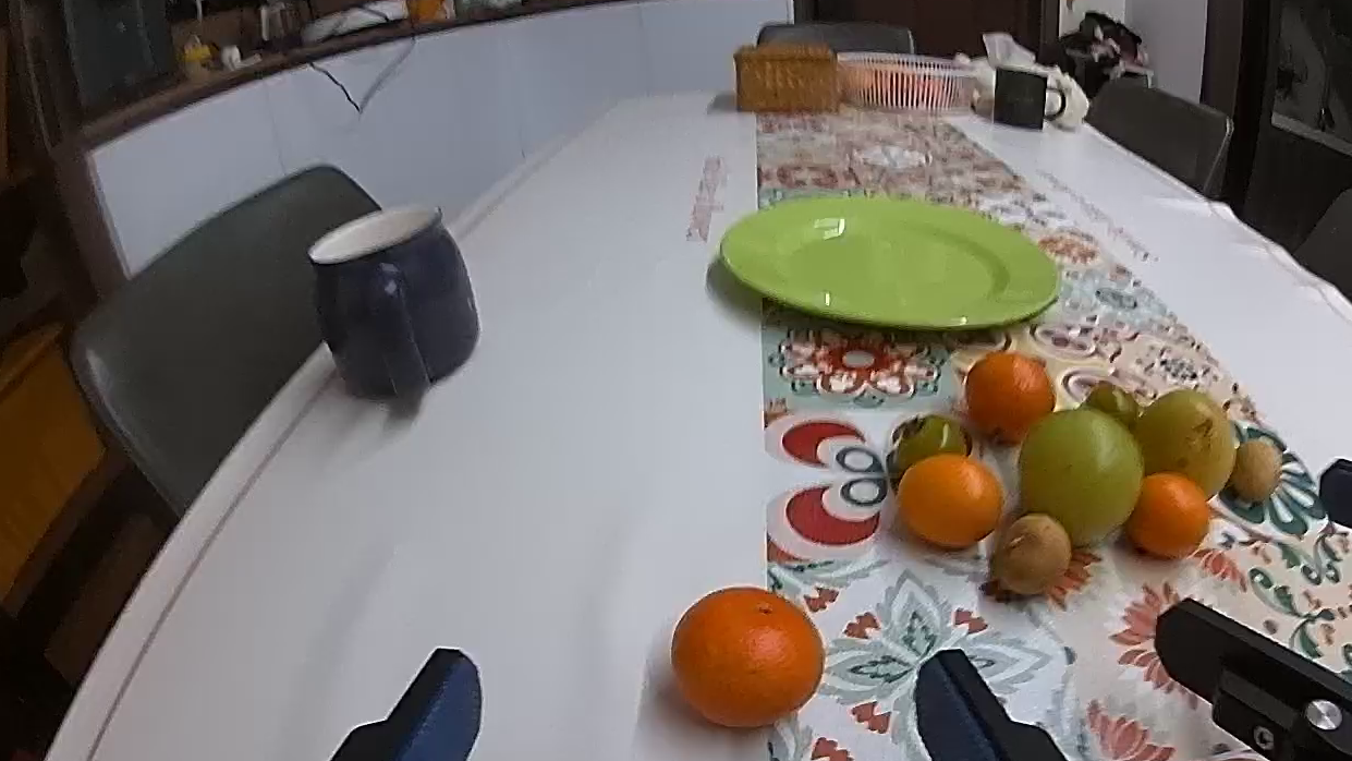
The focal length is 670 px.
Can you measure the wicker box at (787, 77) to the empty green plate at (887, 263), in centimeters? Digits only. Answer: 64.5
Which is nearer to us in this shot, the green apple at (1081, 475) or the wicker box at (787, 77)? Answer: green apple
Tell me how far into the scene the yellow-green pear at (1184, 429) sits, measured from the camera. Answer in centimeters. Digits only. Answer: 21.0
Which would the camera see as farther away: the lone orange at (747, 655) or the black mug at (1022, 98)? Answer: black mug
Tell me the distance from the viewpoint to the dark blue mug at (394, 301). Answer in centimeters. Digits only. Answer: 28.6
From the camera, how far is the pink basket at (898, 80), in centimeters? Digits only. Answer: 88.2
